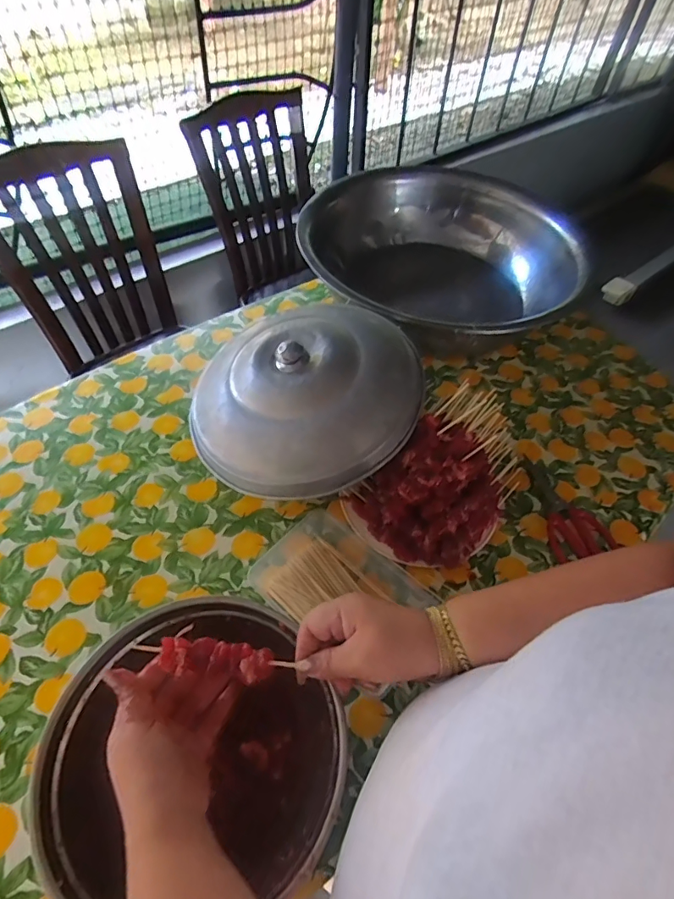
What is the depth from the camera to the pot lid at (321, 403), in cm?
70.3
